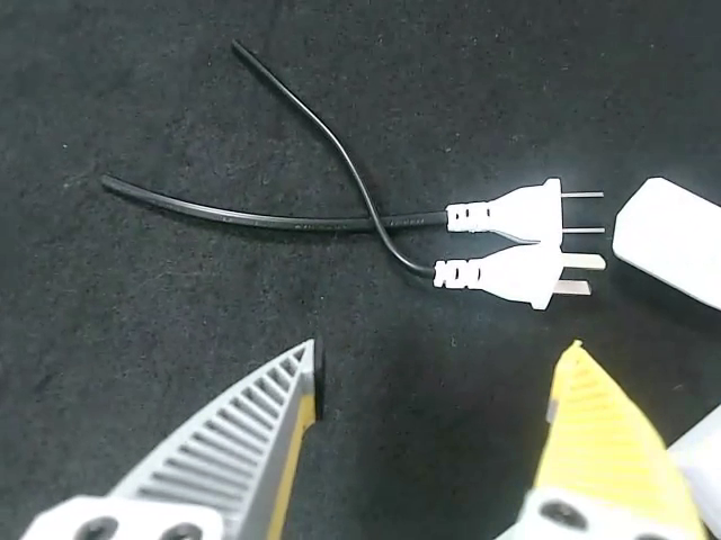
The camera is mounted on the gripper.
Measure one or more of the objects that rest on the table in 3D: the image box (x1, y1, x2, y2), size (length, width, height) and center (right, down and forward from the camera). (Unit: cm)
1. white power plug: [434, 243, 606, 309]; [5.7, 1.8, 2.0]; [5.3, 0.3, 17.1] cm

